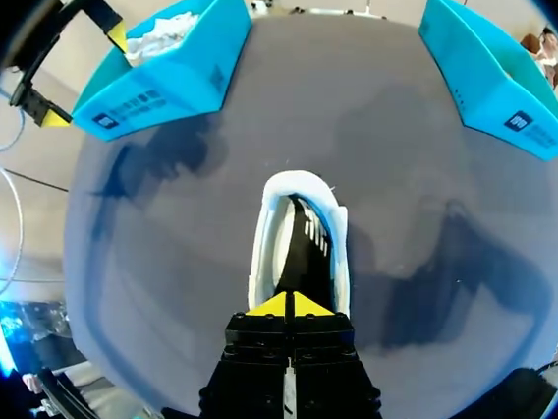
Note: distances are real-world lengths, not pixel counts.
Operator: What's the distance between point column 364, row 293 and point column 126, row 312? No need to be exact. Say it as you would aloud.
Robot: Forty-one centimetres
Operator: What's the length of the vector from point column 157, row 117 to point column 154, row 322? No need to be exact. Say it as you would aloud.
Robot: Thirty-six centimetres
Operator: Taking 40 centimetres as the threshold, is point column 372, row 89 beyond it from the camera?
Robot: No
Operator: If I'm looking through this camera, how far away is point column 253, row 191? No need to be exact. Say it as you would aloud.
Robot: Twenty-six centimetres
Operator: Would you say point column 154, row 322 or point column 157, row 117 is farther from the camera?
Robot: Point column 157, row 117
